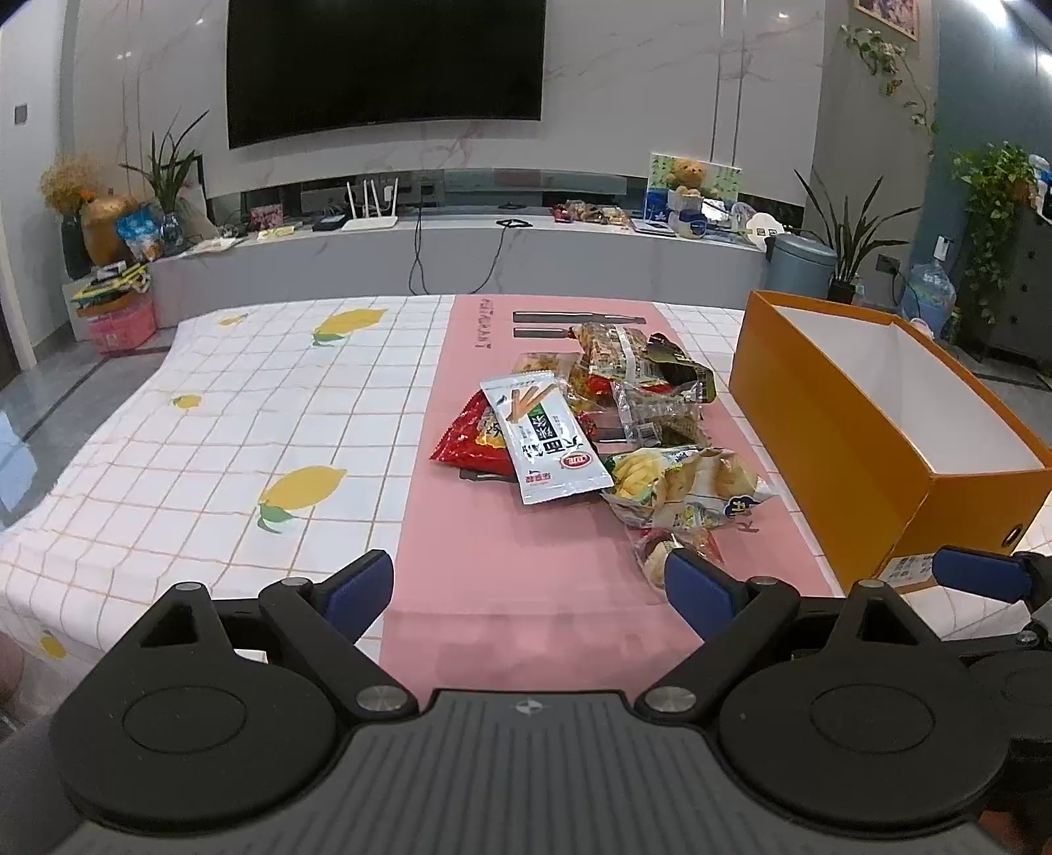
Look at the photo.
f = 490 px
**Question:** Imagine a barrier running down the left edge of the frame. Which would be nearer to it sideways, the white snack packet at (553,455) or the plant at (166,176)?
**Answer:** The plant.

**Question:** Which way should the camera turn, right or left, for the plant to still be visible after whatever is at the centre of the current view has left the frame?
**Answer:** Left.

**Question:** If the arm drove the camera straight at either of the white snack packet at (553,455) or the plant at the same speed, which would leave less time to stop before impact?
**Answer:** The white snack packet.

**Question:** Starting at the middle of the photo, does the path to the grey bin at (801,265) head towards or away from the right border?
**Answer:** Towards.

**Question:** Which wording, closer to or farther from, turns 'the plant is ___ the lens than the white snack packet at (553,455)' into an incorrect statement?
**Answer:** Closer to.

